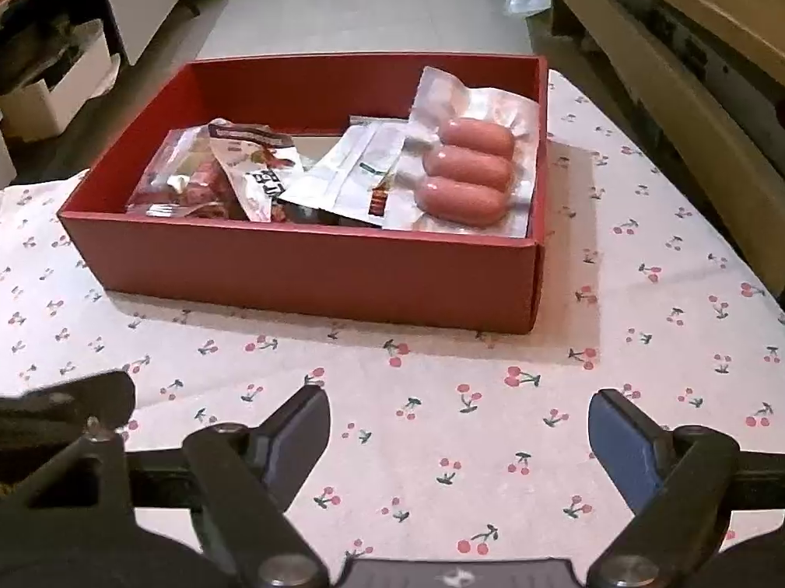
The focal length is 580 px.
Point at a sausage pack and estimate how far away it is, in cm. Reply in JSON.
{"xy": [471, 167], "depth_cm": 28.1}
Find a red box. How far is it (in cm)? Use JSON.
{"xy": [327, 268], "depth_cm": 29.0}
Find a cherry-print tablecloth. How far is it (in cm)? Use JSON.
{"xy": [647, 314], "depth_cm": 31.8}
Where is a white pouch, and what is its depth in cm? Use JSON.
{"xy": [359, 171], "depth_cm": 34.6}
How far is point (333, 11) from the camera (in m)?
1.375
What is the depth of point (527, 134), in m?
0.297
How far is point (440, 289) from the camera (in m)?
0.290
